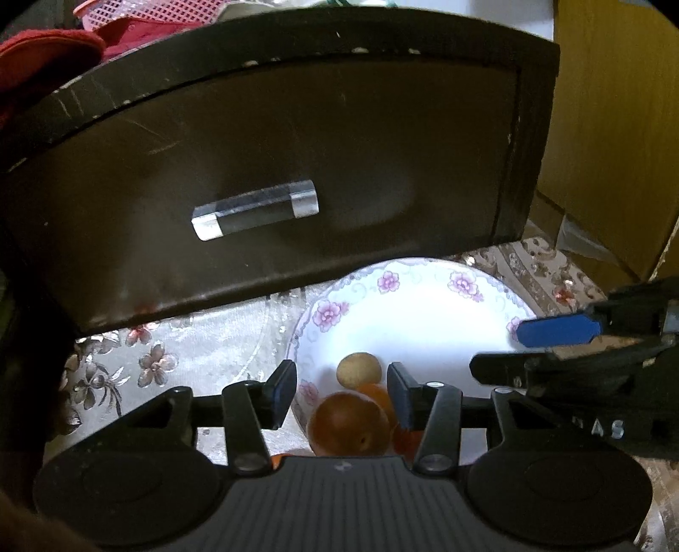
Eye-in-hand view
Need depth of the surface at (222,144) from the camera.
around 0.181 m
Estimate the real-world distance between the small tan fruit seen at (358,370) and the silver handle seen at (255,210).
around 0.126 m
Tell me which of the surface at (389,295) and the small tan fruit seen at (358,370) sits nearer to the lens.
the small tan fruit seen at (358,370)
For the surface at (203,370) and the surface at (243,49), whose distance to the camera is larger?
the surface at (203,370)
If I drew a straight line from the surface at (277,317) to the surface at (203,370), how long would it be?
around 0.076 m
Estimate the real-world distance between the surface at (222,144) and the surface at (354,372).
around 0.171 m
